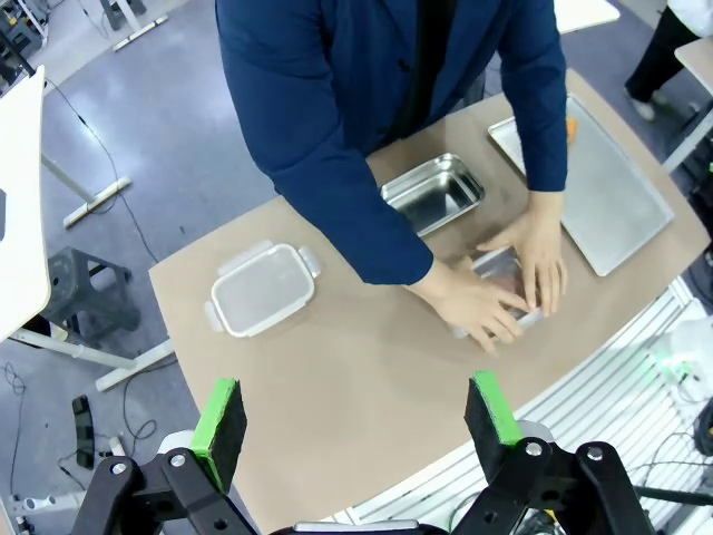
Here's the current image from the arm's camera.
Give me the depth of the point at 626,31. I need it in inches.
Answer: 86.1
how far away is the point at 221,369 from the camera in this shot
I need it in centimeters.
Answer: 71.3
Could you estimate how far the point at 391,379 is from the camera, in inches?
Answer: 27.1
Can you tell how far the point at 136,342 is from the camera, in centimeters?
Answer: 168.1
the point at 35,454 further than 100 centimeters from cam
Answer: yes
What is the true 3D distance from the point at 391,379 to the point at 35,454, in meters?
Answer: 2.119
